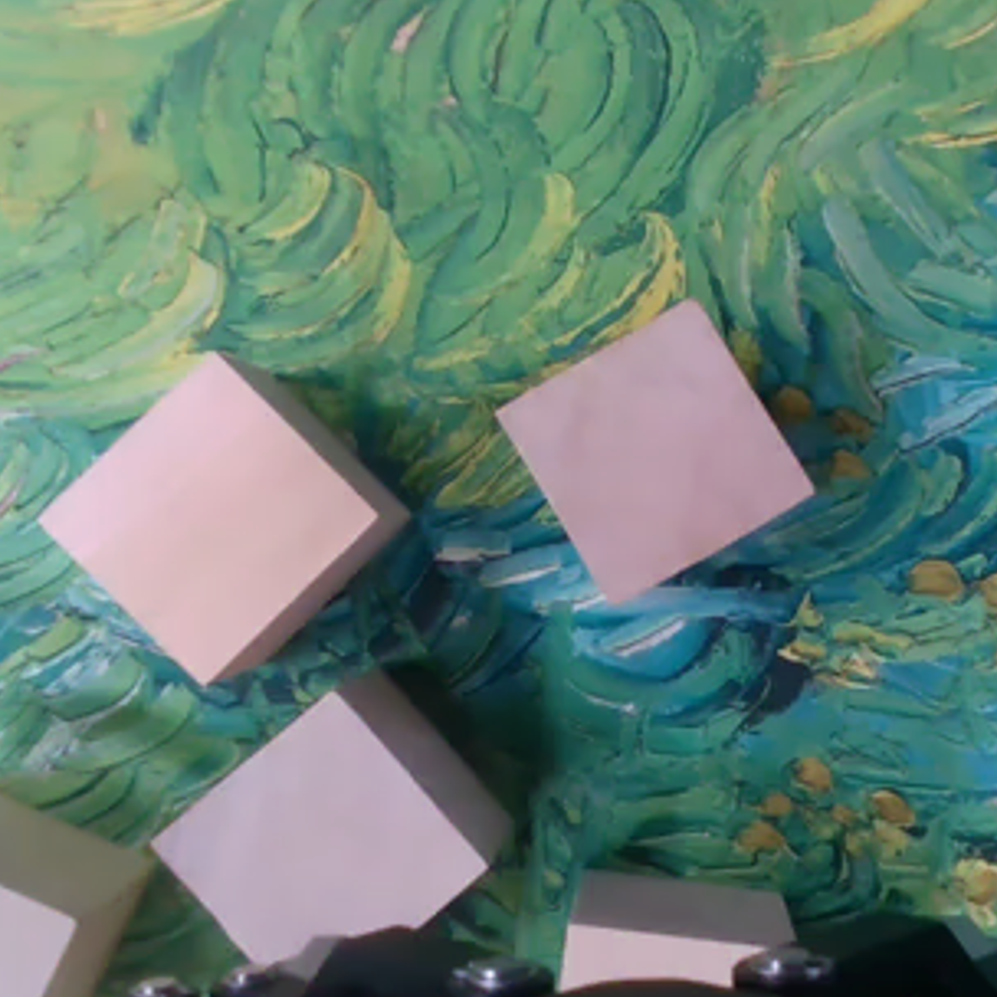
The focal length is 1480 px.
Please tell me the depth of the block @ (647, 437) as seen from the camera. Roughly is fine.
Roughly 14 inches.
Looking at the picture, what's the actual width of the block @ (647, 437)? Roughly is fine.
Roughly 2 inches.
